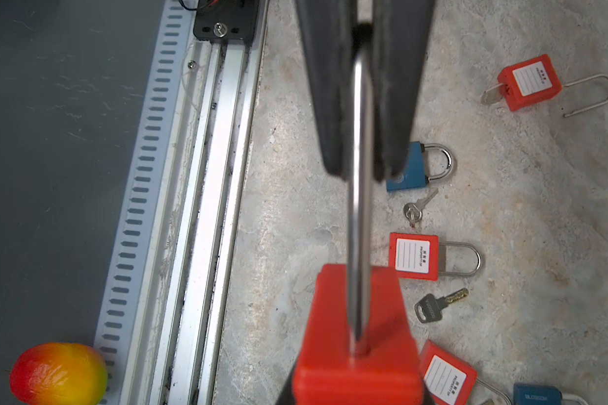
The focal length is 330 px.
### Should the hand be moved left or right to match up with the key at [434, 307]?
It's right for the key at [434, 307].

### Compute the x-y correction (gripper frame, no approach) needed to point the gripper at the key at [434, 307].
Move 3.5 in right and 6.2 in down.

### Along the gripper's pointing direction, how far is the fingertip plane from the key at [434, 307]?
About 6.6 in.

